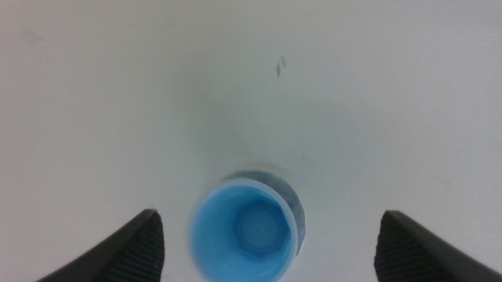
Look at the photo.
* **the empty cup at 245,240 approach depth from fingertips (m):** 0.144
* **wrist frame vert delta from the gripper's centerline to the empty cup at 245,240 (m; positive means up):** -0.103
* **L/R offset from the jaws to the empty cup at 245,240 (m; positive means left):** 0.010
